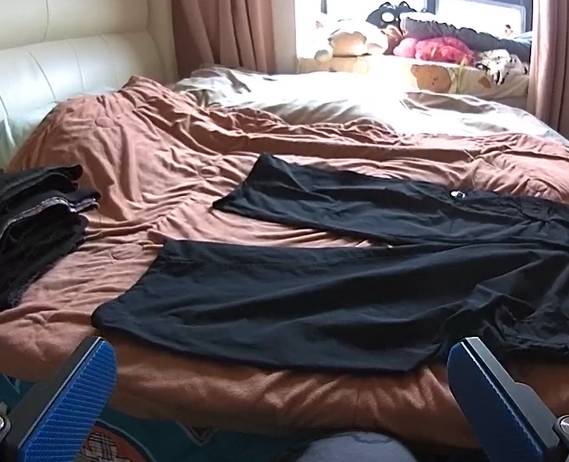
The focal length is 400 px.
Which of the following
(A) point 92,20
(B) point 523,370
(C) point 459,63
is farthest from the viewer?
(C) point 459,63

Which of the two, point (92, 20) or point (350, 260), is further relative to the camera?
point (92, 20)

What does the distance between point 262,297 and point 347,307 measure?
103 mm

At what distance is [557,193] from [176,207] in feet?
2.737

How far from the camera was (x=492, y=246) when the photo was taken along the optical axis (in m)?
0.553

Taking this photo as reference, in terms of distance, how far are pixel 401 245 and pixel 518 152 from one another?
68.2 centimetres

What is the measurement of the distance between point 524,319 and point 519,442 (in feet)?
1.373

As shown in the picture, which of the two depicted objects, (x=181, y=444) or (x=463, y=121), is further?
(x=463, y=121)

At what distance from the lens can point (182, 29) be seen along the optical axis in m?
1.800

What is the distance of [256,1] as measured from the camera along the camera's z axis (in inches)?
65.83

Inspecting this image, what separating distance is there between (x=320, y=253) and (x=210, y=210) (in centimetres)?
27.4

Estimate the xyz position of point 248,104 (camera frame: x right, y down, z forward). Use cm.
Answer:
(-12.2, -42.6, 130.5)

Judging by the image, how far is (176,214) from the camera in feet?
2.487

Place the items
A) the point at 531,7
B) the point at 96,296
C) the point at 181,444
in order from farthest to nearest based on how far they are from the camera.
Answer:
1. the point at 531,7
2. the point at 96,296
3. the point at 181,444

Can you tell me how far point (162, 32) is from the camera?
176.1 cm

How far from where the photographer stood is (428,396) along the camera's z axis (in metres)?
0.340

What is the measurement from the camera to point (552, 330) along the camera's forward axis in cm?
39.9

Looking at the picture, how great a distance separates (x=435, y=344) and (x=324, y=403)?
138 millimetres

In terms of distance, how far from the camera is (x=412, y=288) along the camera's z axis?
1.606 feet

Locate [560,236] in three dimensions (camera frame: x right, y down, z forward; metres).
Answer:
(0.508, 0.013, 0.614)

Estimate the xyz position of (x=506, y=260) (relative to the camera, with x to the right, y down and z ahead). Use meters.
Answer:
(0.319, 0.044, 0.513)

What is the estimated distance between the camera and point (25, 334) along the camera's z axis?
415 millimetres

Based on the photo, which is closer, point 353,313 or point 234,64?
point 353,313
